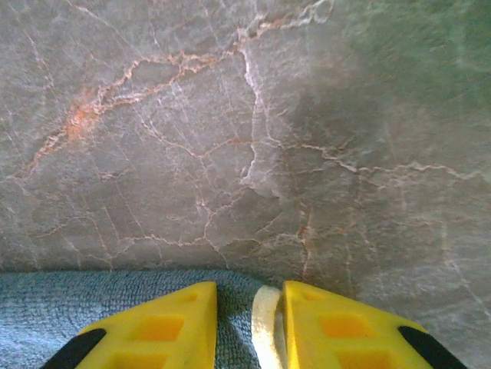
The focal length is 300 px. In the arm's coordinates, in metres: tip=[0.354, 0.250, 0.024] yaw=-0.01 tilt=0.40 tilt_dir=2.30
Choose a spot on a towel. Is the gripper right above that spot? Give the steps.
Towel: pixel (92, 292)
Where the gripper would land: (249, 295)
Offset right in the image ≈ -0.057 m
Offset up in the image ≈ -0.006 m
Image right, in the arm's axes = (cos(yaw), sin(yaw)) = (cos(-0.01), sin(-0.01)) = (1.000, -0.010)
Image up, in the arm's axes = (-sin(yaw), cos(yaw)) = (0.010, 1.000)
Move = offset right · image right + offset up · image up = -0.057 · (1.000, -0.010) + (-0.006) · (0.010, 1.000) = (-0.057, -0.005) m
New position = tip + move = (0.354, 0.250) + (-0.057, -0.005) = (0.297, 0.245) m
Distance to move = √((-0.057)² + (-0.005)²) = 0.057 m
Lined up (within 0.02 m)? 0.057 ≥ 0.02, so no
